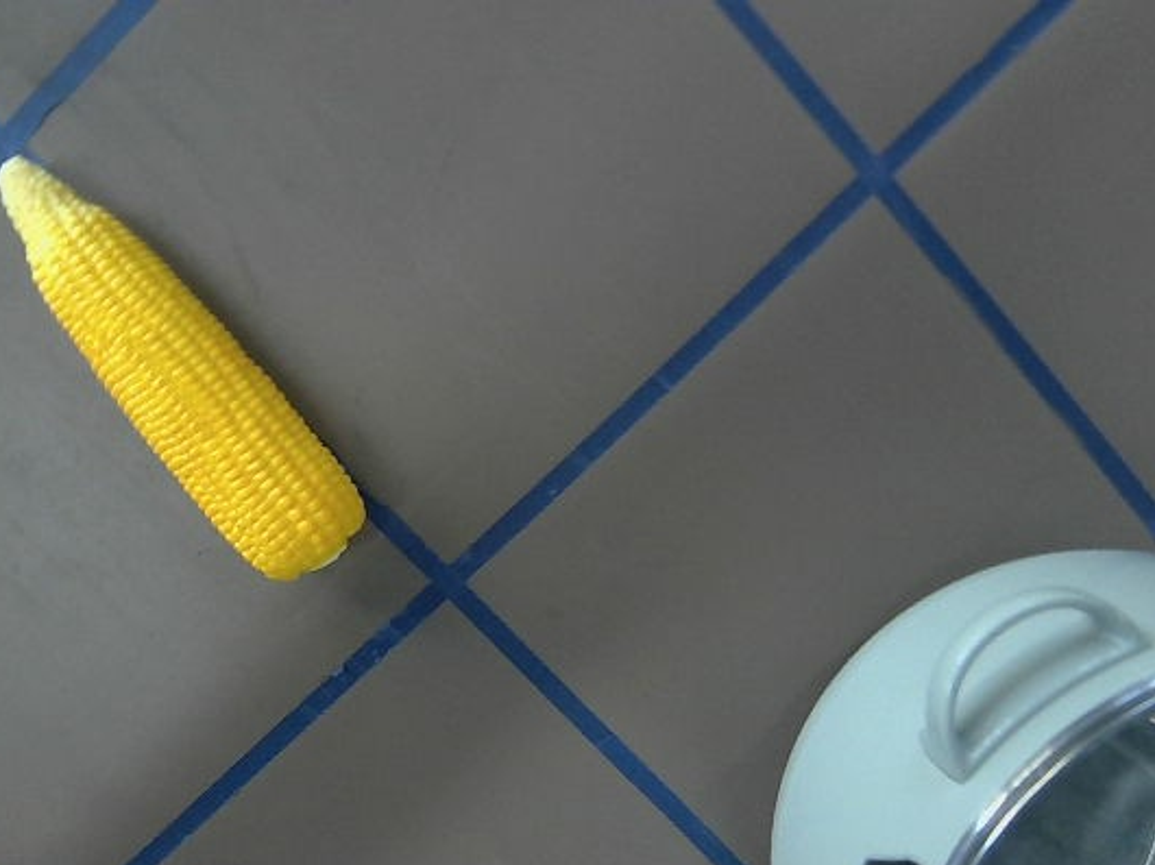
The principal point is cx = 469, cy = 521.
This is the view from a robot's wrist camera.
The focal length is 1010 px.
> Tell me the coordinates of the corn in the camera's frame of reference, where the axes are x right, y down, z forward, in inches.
(-3.7, -1.6, 14.2)
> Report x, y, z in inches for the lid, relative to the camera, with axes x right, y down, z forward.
(9.7, 4.8, 16.1)
